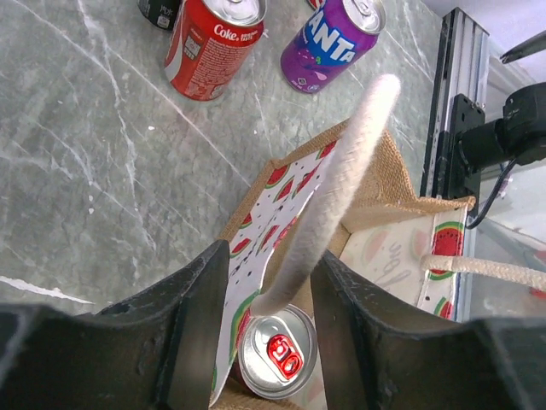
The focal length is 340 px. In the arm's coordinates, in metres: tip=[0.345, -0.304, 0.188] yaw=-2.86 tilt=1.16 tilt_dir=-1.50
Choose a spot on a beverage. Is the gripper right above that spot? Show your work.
Beverage: pixel (162, 12)
Going straight down, the gripper lands at: (191, 270)
Gap right in the image ≈ -0.049 m
Gap up in the image ≈ 0.233 m
Image right, in the arm's axes = (cos(yaw), sin(yaw)) = (cos(-2.86), sin(-2.86)) = (-0.961, -0.278)
Image up, in the arm's axes = (-sin(yaw), cos(yaw)) = (0.278, -0.961)
Move = gap right × image right + gap up × image up = -0.049 × (-0.961, -0.278) + 0.233 × (0.278, -0.961) = (0.112, -0.210) m
New position = tip + move = (0.345, -0.304) + (0.112, -0.210) = (0.457, -0.514) m
Length of the move = √(0.112² + (-0.210)²) = 0.238 m
Lined up (within 0.02 m)? 0.238 ≥ 0.02, so no
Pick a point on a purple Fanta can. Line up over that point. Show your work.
Purple Fanta can: pixel (344, 29)
Going straight down, the gripper lands at: (191, 270)
Gap right in the image ≈ 0.104 m
Gap up in the image ≈ 0.215 m
Image right, in the arm's axes = (cos(yaw), sin(yaw)) = (cos(-2.86), sin(-2.86)) = (-0.961, -0.278)
Image up, in the arm's axes = (-sin(yaw), cos(yaw)) = (0.278, -0.961)
Move = gap right × image right + gap up × image up = 0.104 × (-0.961, -0.278) + 0.215 × (0.278, -0.961) = (-0.040, -0.236) m
New position = tip + move = (0.345, -0.304) + (-0.040, -0.236) = (0.305, -0.540) m
Length of the move = √((-0.040)² + (-0.236)²) = 0.239 m
Lined up to begin with (within 0.02 m)? 0.239 ≥ 0.02, so no
